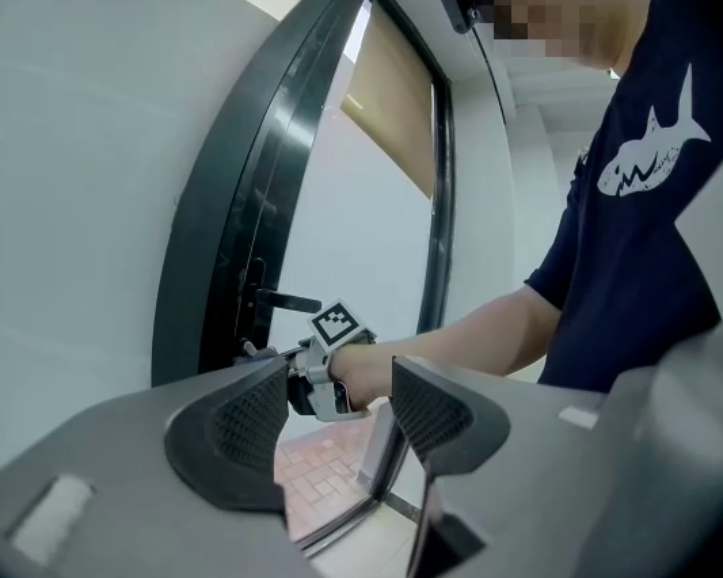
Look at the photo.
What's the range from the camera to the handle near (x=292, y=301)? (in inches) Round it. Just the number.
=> 12
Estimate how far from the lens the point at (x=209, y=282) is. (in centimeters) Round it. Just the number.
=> 22
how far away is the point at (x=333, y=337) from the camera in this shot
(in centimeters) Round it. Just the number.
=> 28
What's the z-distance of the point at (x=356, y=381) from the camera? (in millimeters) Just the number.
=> 263
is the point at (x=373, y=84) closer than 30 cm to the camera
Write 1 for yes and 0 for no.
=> 0
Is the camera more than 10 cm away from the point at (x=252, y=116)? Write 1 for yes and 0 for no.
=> 1
